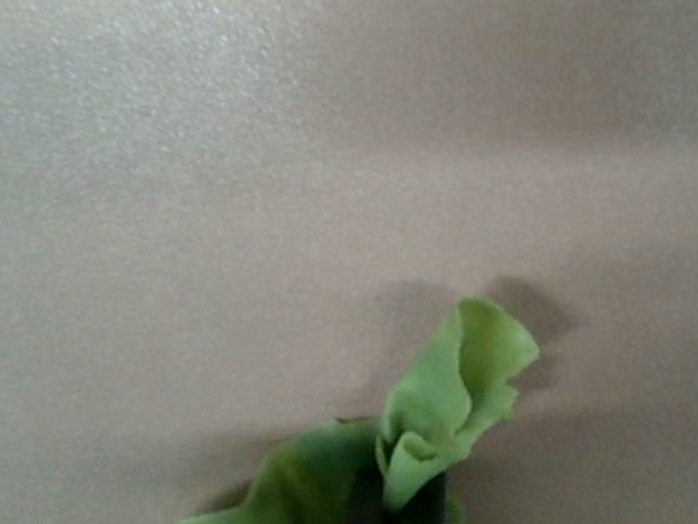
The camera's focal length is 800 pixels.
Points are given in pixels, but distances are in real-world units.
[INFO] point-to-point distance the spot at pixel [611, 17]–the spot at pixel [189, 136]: 7.9 centimetres.
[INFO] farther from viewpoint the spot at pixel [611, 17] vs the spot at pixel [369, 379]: The spot at pixel [369, 379].
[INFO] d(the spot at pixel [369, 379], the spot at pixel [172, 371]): 3.9 centimetres.
